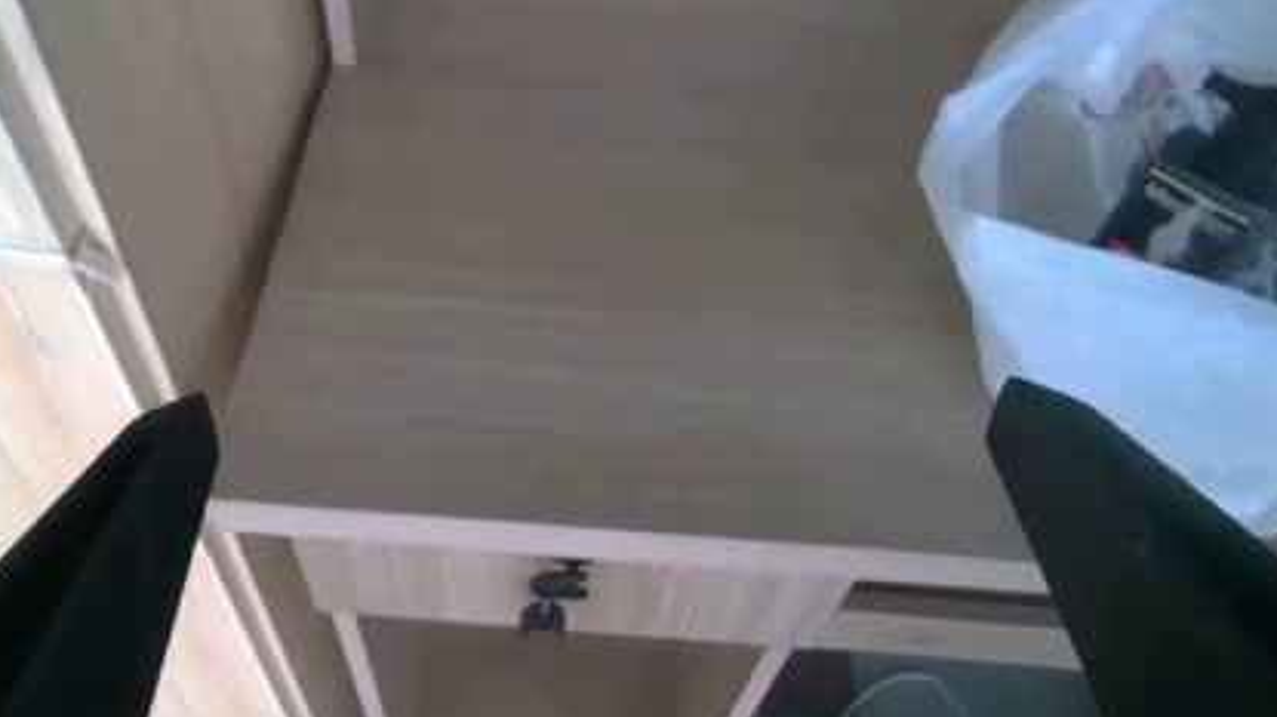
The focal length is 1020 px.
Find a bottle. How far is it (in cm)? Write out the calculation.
Location: (1192, 216)
Opposite edges: (1163, 146), (1272, 226)
Apparent span = √((1272 - 1163)² + (226 - 146)²) = 135 px
Actual span ≈ 5.9 cm
Depth = focal length × actual span / apparent span = 1020 × 5.9 / 135 = 44.6 cm
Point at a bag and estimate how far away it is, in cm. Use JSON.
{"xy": [1266, 370], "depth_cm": 42.2}
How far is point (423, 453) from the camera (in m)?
0.486
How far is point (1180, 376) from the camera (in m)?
0.427
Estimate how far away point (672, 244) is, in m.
0.571
